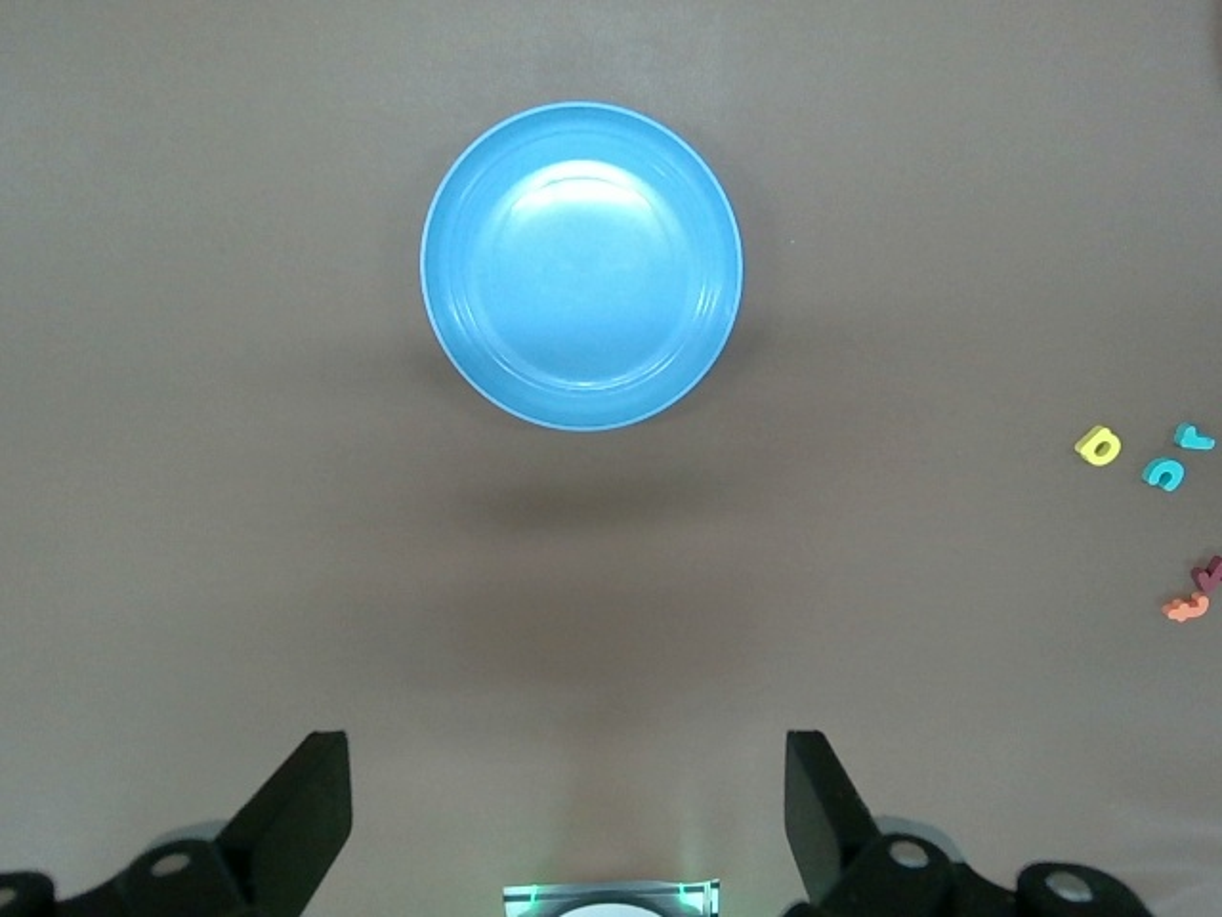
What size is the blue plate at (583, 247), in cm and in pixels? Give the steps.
Actual size ≈ 19.6 cm
Edge pixels: (581, 104), (581, 428)
Apparent size = 428 − 104 = 324 px
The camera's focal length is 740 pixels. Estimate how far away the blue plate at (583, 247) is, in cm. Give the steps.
Distance from the camera = focal length × actual size / apparent size = 740 × 19.6 / 324 = 44.8 cm
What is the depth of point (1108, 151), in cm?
46.1
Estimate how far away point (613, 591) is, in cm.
55.5
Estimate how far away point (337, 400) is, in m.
0.500
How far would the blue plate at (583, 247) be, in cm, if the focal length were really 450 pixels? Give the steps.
Distance from the camera = focal length × actual size / apparent size = 450 × 19.6 / 324 = 27.2 cm
